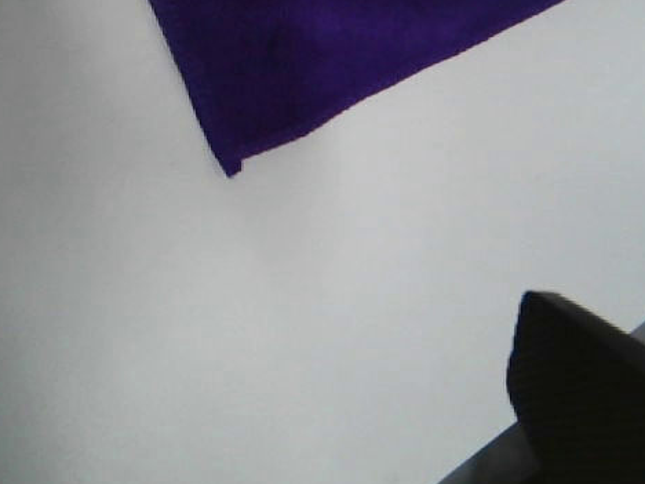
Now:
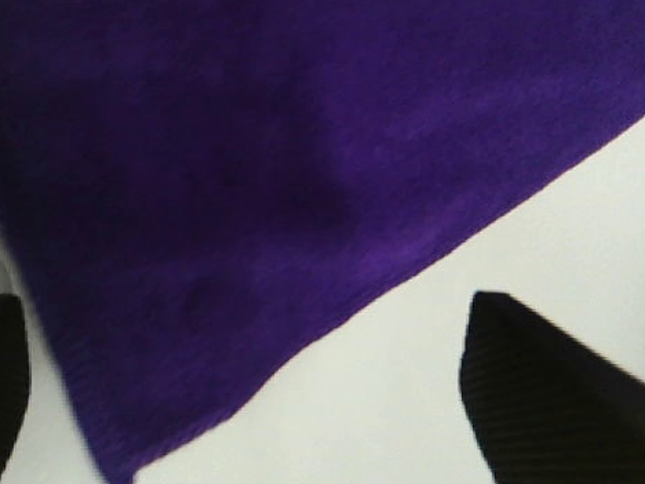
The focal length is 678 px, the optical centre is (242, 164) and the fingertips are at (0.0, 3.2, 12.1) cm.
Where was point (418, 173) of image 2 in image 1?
out of view
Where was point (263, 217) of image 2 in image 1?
out of view
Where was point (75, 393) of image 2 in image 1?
[195, 99]
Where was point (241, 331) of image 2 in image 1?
[312, 73]
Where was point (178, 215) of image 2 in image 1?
out of view
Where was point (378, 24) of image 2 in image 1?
out of view
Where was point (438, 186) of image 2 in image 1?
out of view
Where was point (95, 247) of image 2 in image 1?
out of view
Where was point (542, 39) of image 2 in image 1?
out of view
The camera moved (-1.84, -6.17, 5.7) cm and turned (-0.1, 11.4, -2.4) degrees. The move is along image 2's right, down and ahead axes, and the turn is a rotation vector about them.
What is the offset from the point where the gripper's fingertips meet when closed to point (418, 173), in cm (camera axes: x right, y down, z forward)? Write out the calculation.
In image 1: out of view, so can't triangulate
Estimated depth: about 16.3 cm
Right of the camera = (x - centre x) * depth / focal length = (418 - 242) * 16.3 / 678 = 4.2 cm
Down from the camera = (y - centre y) * depth / focal length = (173 - 164) * 16.3 / 678 = 0.2 cm
Offset = (right, down, depth) - fingertips = (4.2, 0.2, 16.3) - (0.0, 3.2, 12.1) = (4.2, -3.0, 4.2) cm
Between the fingers? no
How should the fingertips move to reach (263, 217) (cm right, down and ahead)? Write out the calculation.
In image 1: out of view, so can't triangulate
Estimated depth: about 14.0 cm
Right of the camera = (x - centre x) * depth / focal length = (263 - 242) * 14.0 / 678 = 0.4 cm
Down from the camera = (y - centre y) * depth / focal length = (217 - 164) * 14.0 / 678 = 1.1 cm
Offset = (right, down, depth) - fingertips = (0.4, 1.1, 14.0) - (0.0, 3.2, 12.1) = (0.4, -2.1, 1.9) cm
Between the fingers? no
